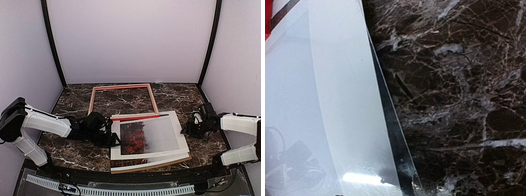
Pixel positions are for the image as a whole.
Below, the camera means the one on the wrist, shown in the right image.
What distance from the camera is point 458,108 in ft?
0.308

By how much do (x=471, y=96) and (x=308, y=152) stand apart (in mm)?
129

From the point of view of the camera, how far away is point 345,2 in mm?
116

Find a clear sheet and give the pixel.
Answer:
(392,117)

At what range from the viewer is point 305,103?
13.7cm

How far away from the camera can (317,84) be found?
12.9 centimetres

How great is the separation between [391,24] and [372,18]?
0.015 m

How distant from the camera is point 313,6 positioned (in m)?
0.130

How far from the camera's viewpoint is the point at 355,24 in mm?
114

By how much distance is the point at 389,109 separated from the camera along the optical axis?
11.0 centimetres

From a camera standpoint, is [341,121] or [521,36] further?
[341,121]

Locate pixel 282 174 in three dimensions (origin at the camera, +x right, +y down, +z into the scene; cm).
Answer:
(-12.3, 8.0, 16.8)

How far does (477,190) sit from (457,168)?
18 mm

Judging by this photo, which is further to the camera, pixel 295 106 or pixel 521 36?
pixel 295 106

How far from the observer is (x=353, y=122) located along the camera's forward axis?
119 mm

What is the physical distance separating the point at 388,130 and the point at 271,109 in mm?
134

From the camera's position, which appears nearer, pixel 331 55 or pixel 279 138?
pixel 331 55

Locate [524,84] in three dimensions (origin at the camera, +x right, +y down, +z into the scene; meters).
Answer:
(0.063, -0.008, 0.078)
